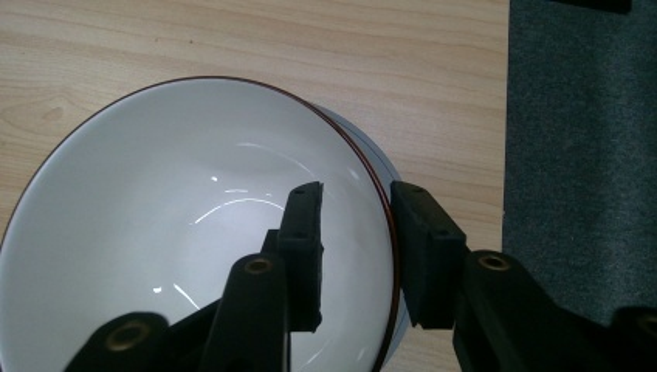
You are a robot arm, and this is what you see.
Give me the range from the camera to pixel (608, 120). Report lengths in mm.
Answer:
I'd say 1072 millimetres.
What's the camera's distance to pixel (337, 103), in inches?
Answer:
Depth: 7.4 inches.
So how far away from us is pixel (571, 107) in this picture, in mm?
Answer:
1066 millimetres, roughly.
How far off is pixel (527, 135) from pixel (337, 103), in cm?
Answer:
Around 105.5 centimetres, point to point.
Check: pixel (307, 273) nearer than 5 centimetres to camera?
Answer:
no
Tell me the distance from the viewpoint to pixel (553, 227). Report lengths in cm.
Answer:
Roughly 100.2 centimetres from the viewpoint.
